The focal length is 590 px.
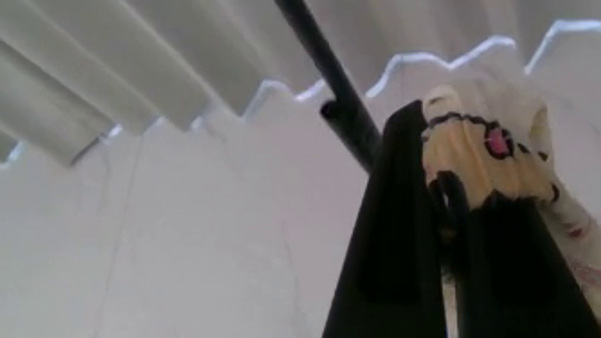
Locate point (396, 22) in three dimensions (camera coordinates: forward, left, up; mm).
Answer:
(1367, -234, 353)

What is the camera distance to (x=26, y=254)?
5.687 ft

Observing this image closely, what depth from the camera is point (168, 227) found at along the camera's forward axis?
1.570 meters

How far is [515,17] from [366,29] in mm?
351

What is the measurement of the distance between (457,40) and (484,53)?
3.29 inches

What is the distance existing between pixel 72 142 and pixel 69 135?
0.97 inches

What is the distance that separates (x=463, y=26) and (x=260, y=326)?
83.4 centimetres

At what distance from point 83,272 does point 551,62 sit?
51.20 inches

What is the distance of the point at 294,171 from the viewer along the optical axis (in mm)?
1479

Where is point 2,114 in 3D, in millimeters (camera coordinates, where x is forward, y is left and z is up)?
(1675, 785, 151)

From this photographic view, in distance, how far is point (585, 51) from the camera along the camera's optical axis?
128.0cm

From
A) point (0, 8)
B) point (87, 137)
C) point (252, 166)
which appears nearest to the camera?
point (0, 8)

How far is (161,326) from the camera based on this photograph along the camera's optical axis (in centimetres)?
144.7

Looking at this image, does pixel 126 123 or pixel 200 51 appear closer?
pixel 200 51

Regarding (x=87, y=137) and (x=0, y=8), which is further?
(x=87, y=137)

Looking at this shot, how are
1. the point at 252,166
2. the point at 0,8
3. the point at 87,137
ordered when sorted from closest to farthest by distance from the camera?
the point at 0,8 < the point at 252,166 < the point at 87,137

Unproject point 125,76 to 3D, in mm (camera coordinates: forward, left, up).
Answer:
(1515, 428, 233)

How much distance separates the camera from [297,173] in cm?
147.3

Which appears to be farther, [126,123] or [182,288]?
[126,123]

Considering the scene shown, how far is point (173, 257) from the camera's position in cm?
151.9

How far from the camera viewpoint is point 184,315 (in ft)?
4.699

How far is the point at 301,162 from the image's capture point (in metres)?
1.482

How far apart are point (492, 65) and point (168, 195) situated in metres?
0.907
